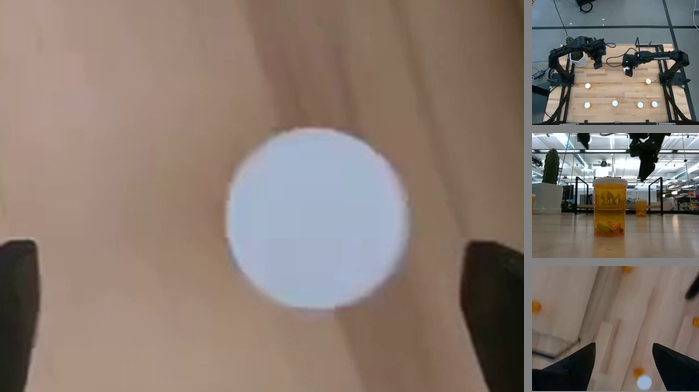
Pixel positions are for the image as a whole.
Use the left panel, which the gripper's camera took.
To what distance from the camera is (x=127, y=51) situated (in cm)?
24.7

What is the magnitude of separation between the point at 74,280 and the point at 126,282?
0.056 feet

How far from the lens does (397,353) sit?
26.0cm

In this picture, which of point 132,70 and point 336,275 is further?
point 132,70

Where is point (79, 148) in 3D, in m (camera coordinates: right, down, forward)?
(-0.061, -0.016, 0.247)

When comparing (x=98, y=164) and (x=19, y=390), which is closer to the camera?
(x=19, y=390)

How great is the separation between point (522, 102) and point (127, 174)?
5.27 inches

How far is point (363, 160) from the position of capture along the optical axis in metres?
0.185

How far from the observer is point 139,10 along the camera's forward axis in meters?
0.247

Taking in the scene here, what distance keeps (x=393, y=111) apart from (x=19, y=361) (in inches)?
7.18

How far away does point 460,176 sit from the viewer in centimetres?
25.9

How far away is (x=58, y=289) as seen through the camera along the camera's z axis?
249 millimetres

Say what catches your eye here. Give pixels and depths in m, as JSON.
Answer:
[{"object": "white-capped medicine bottle", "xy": [317, 220], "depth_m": 0.185}]

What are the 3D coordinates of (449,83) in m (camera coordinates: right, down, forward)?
(0.062, -0.038, 0.257)

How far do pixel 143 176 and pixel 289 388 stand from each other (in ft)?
0.281

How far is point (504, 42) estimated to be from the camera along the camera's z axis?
257mm

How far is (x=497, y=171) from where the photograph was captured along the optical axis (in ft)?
0.852

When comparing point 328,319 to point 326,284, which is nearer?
point 326,284
